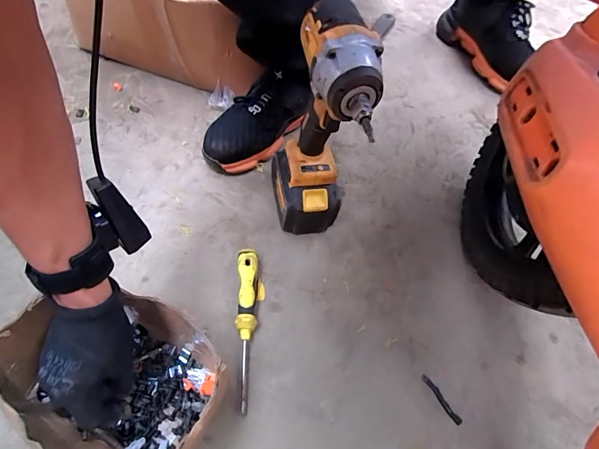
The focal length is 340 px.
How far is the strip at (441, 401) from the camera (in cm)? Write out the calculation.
Edge pixels: (422, 374), (460, 424)
Actual size ~ 7.4 cm
Apparent size = sqrt((460 - 422)**2 + (424 - 374)**2) = 63 px
Depth = focal length * actual size / apparent size = 340 * 7.4 / 63 = 39.9 cm
